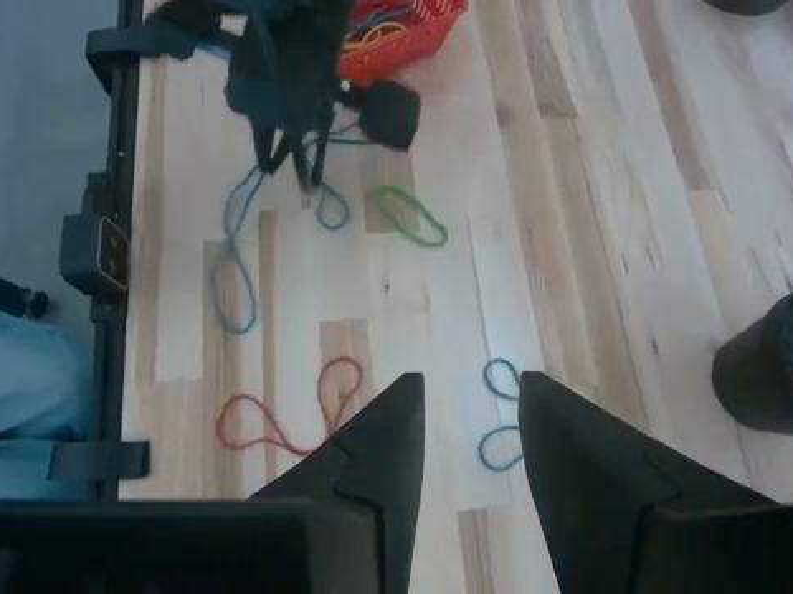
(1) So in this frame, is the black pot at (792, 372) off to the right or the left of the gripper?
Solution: right
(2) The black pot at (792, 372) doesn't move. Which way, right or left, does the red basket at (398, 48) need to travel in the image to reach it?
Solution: right
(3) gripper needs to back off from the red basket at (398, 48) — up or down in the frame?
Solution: down
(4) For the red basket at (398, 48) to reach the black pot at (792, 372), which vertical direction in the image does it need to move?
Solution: down
